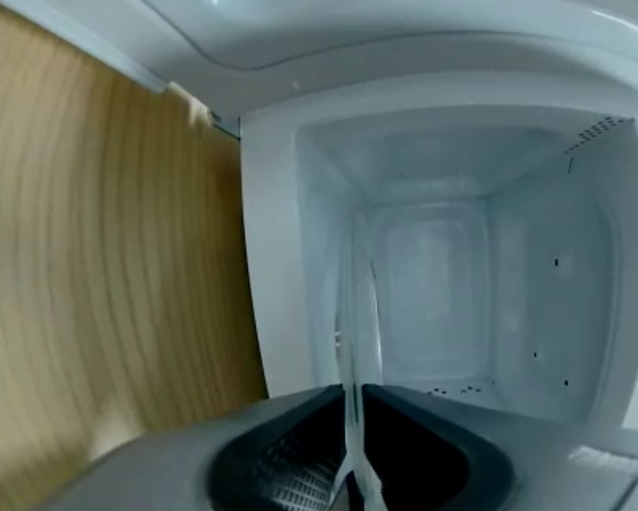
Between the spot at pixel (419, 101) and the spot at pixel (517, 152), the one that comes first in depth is the spot at pixel (419, 101).
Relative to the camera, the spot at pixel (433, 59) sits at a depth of 7.3 cm.
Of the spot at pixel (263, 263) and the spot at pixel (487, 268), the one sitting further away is the spot at pixel (487, 268).
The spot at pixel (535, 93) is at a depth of 7.3 cm.
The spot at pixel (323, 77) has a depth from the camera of 8.9 cm.
